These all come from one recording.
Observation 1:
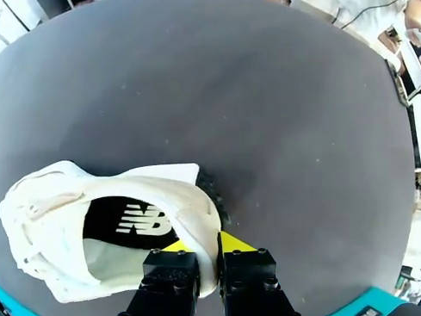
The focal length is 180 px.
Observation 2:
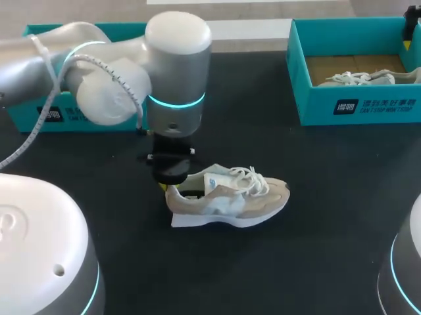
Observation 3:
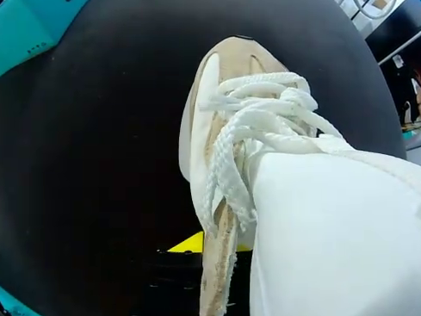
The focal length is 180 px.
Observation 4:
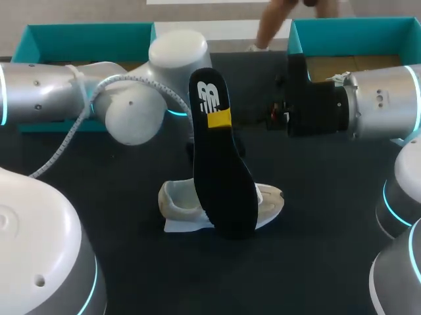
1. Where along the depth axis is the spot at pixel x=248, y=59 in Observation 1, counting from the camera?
approx. 23 centimeters
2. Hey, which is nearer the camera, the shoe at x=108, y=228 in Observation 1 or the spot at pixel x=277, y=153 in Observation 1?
the shoe at x=108, y=228 in Observation 1
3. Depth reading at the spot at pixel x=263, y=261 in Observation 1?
approx. 8 centimeters
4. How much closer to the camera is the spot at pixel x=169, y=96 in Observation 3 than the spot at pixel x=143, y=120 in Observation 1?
3 centimeters
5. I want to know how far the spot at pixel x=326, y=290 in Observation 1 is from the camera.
approx. 21 centimeters
